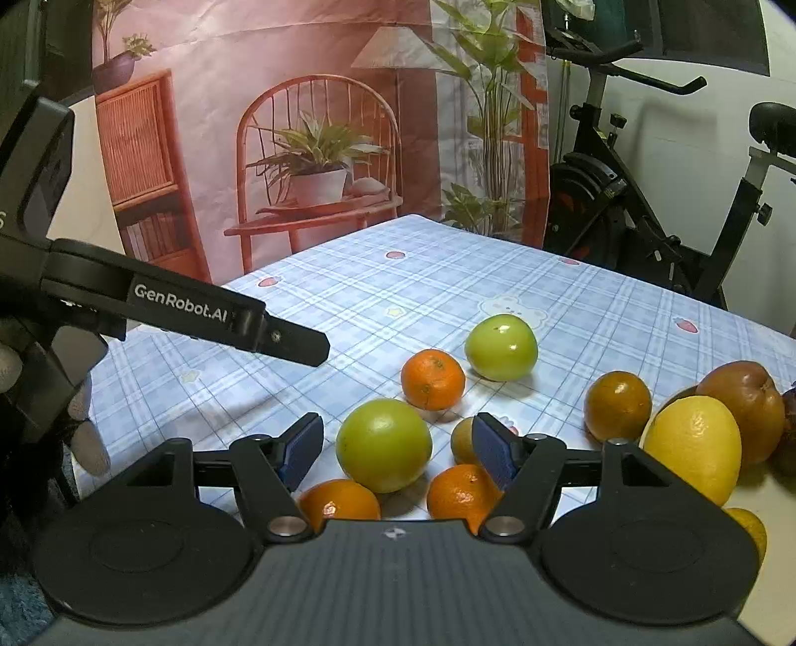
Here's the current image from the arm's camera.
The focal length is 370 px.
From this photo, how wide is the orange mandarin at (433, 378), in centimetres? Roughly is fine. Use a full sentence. The estimated width of the orange mandarin at (433, 378) is 4 centimetres.
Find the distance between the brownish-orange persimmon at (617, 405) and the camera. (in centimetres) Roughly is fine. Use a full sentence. From where the picture was taken, the brownish-orange persimmon at (617, 405) is about 17 centimetres away.
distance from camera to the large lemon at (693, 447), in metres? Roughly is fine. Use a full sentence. The large lemon at (693, 447) appears at a camera distance of 0.12 metres.
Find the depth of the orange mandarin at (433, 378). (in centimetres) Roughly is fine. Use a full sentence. The orange mandarin at (433, 378) has a depth from the camera of 21 centimetres.
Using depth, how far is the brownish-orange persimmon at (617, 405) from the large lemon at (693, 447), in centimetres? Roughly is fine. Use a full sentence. Measured point to point, the brownish-orange persimmon at (617, 405) and the large lemon at (693, 447) are 6 centimetres apart.
